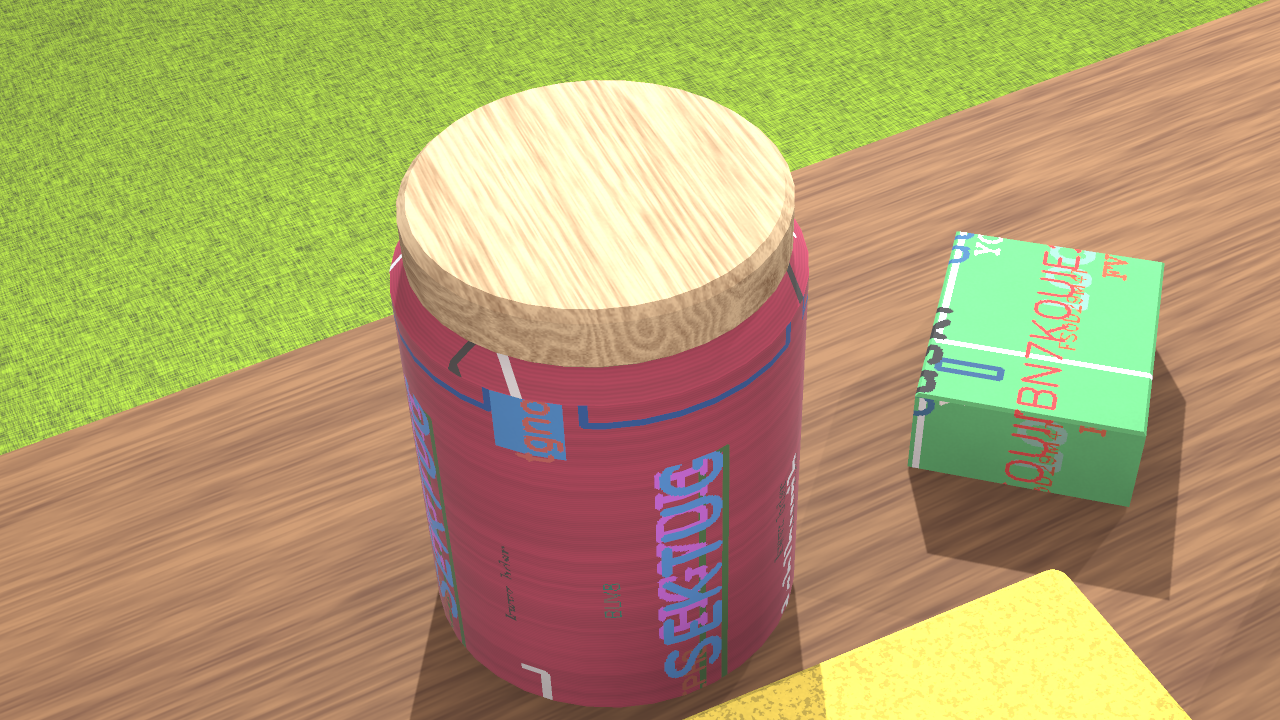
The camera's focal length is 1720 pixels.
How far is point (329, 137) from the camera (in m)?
2.132
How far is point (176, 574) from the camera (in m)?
0.443
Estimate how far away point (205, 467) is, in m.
0.472
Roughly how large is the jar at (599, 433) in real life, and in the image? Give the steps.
True size ≈ 14.3 cm
Opposite edges: (599, 80), (599, 706)
Apparent size = 706 − 80 = 626 px
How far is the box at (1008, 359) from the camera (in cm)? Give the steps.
True size ≈ 5.8 cm
Opposite edges: (928, 345), (1151, 385)
Apparent size = √((1151 − 928)² + (385 − 345)²) = 227 px
Depth = focal length × true size ÷ apparent size = 1720 × 5.8 ÷ 227 = 43.9 cm
